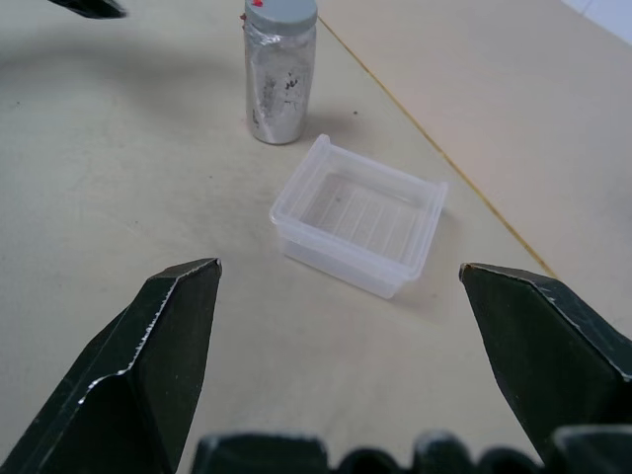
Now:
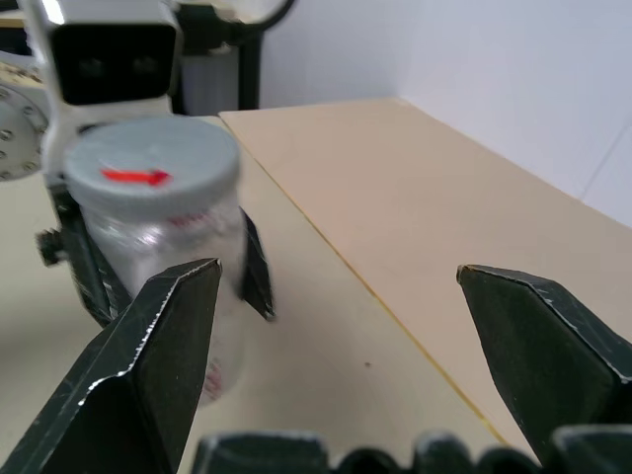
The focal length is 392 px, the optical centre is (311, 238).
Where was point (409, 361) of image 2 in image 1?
[382, 125]
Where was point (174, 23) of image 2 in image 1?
out of view
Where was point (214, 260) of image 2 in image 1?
on the gripper
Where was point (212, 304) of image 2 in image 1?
on the gripper
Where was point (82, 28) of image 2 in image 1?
out of view
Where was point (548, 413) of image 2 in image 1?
on the gripper
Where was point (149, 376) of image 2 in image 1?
on the gripper
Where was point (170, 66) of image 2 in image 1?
out of view
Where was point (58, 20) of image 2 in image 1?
out of view
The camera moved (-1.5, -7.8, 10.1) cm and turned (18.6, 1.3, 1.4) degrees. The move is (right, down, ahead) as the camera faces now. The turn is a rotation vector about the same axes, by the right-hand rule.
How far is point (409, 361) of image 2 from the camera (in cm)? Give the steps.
Same point in image 1: (382, 125)
Lens distortion: small
With the camera's turn undone = (382, 125) rotated by (-18.6, -1.3, -1.4) degrees = (369, 254)
Parallax in y = 254 − 361 = -107 px
Pixels from centre = 254 − 238 = 16 px
Depth = (focal length × move down − pixels from centre × move ahead) ÷ parallax = (392 × (-7.8) − 16 × 10.1) ÷ (-107) = (-3057.6 − 161.6) ÷ (-107) = -3219.2 ÷ (-107) = 30.1 cm
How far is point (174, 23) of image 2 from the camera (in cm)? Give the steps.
Same point in image 1: out of view, so can't triangulate
Depth ≈ 13.8 cm
